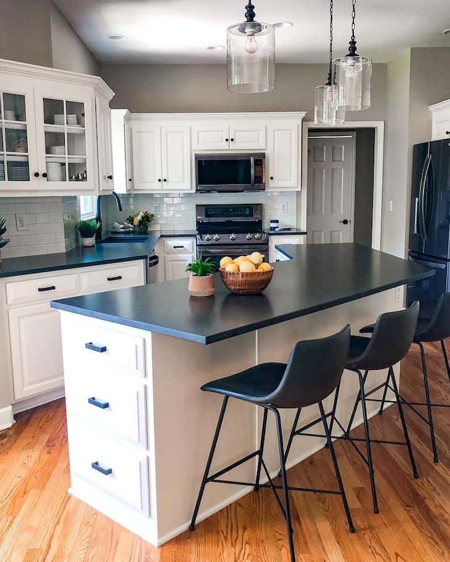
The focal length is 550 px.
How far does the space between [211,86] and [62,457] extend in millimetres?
4671

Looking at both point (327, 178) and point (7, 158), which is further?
point (327, 178)

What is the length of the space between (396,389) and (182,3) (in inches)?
128

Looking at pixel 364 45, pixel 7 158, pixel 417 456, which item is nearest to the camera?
pixel 417 456

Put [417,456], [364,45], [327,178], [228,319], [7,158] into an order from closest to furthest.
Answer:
[228,319] < [417,456] < [7,158] < [364,45] < [327,178]

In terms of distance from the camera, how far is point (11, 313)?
3291 mm

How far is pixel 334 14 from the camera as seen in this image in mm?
4520

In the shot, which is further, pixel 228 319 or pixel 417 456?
pixel 417 456

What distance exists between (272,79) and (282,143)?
3863 millimetres

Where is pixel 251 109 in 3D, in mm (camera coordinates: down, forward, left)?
(-1974, 6297, -309)

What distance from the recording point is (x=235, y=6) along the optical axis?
4285 millimetres

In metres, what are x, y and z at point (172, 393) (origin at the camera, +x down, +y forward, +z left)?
(0.44, 2.13, 0.20)

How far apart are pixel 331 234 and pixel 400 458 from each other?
4.94m

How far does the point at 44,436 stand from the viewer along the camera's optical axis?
3.12 meters

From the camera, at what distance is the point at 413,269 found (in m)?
3.20

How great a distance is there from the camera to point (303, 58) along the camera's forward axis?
604 cm

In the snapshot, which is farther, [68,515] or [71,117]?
[71,117]

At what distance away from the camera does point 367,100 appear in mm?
2762

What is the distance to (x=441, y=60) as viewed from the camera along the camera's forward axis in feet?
18.8

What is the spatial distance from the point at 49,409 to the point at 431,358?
119 inches

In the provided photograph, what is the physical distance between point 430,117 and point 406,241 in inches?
52.5

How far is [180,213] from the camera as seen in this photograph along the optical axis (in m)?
6.45

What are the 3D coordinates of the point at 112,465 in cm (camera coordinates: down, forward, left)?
(77, 229, 47)
